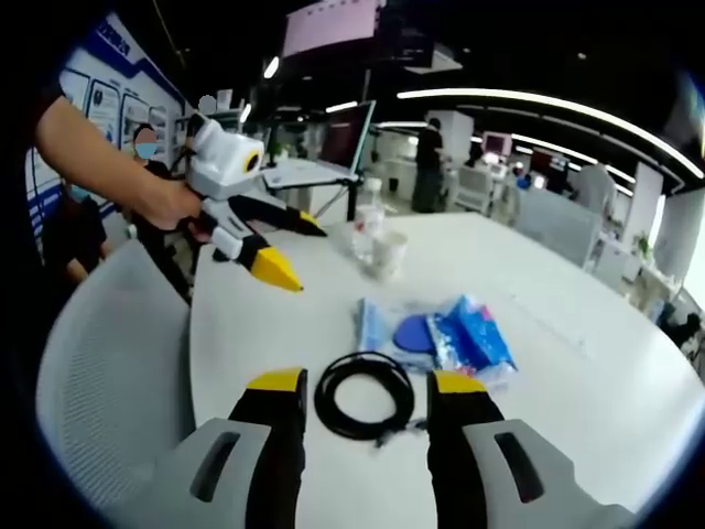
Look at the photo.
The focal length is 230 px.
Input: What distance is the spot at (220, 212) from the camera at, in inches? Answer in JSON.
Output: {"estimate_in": 7.7}
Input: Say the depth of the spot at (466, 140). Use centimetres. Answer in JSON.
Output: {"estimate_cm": 468.6}
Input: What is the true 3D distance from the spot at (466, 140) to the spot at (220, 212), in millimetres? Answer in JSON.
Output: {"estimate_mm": 6073}
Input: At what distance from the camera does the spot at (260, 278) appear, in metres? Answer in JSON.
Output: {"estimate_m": 0.203}
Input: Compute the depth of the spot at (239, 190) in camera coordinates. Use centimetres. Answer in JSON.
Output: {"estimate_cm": 22.6}
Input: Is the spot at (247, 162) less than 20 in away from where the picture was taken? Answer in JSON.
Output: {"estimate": true}
